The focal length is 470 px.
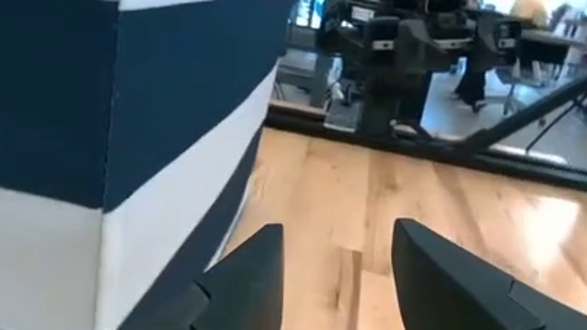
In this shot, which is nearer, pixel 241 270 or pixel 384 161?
pixel 241 270

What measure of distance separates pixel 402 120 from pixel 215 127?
0.562m

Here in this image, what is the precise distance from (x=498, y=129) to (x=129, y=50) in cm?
75.1

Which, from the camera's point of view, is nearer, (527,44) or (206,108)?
(206,108)

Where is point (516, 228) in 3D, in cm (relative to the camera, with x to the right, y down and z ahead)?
(27.2, 7.8, 57.2)

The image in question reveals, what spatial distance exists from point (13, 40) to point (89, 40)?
24 mm

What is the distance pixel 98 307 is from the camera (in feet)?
0.573

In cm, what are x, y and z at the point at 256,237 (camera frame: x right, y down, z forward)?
(-0.8, 1.5, 9.6)

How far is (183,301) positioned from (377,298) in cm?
32.5

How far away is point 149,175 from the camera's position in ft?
0.599

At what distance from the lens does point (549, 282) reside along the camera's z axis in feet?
1.523

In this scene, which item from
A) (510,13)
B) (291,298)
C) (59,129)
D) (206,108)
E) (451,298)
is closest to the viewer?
(451,298)

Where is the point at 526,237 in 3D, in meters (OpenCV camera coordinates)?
(0.276, 0.086, 0.555)

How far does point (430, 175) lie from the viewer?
0.687 metres

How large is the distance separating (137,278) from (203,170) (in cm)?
7.4

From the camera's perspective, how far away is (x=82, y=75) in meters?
0.136

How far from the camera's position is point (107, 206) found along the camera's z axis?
15.6 centimetres

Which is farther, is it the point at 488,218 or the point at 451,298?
the point at 488,218

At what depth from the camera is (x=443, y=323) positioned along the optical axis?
82mm

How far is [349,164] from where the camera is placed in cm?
66.9

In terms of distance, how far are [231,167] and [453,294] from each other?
0.257 metres

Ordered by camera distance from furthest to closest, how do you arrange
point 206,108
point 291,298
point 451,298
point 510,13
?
point 510,13 → point 291,298 → point 206,108 → point 451,298

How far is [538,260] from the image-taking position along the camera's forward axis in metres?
0.504
